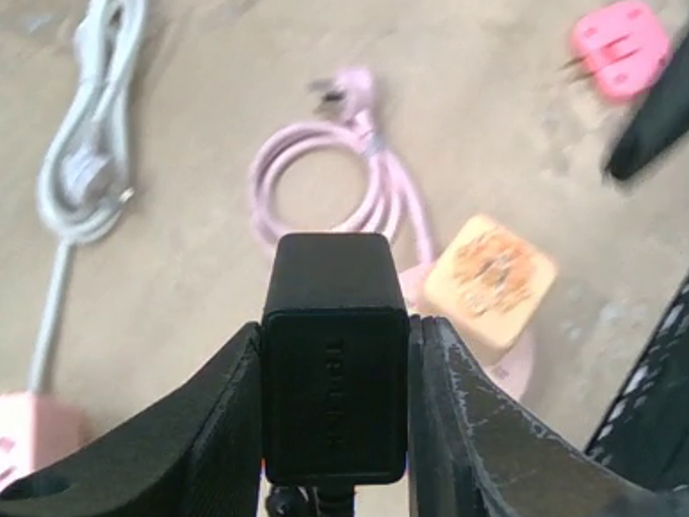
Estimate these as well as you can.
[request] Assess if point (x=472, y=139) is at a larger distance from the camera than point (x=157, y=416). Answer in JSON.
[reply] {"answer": true}
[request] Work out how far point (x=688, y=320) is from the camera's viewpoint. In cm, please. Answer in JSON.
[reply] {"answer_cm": 46.3}
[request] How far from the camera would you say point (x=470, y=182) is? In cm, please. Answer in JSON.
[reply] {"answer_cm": 49.5}
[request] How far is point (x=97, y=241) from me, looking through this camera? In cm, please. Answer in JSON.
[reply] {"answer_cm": 49.2}
